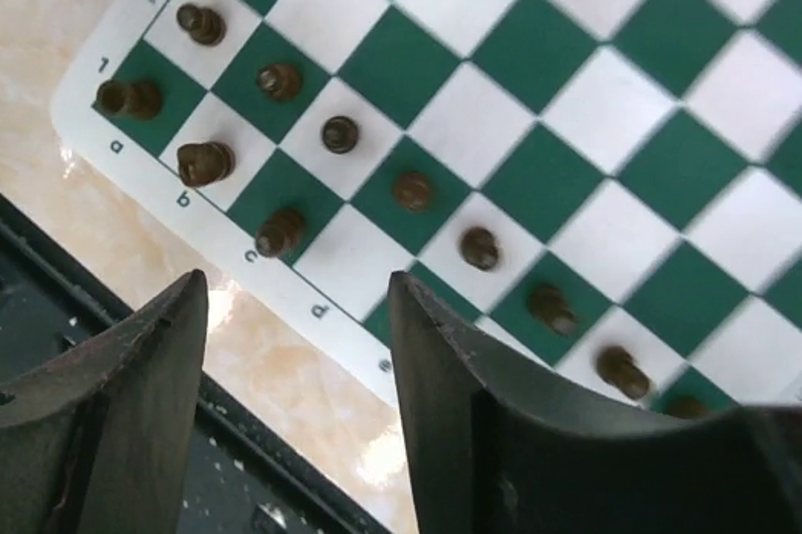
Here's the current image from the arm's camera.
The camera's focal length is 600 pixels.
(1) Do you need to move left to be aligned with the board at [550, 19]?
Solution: no
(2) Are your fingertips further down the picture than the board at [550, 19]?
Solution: Yes.
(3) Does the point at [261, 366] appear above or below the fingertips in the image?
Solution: The point at [261, 366] appears below the fingertips in the image.
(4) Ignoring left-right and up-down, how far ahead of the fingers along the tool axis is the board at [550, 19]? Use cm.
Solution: Around 12.4 centimeters to go.
